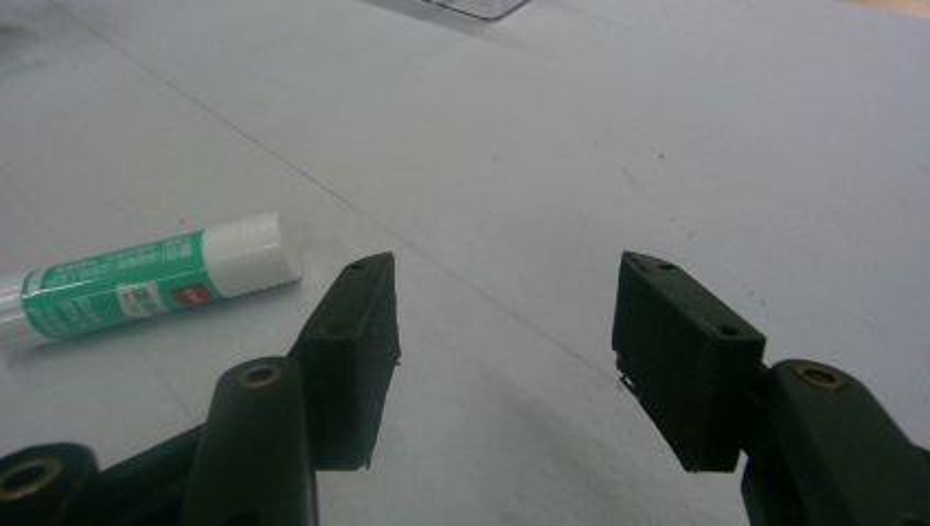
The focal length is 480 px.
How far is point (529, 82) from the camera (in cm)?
25.4
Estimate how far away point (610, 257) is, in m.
0.178
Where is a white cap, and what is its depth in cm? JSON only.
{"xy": [251, 246], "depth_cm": 16.0}
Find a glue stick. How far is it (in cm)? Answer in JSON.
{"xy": [66, 301], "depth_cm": 15.3}
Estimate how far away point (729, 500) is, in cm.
12.6
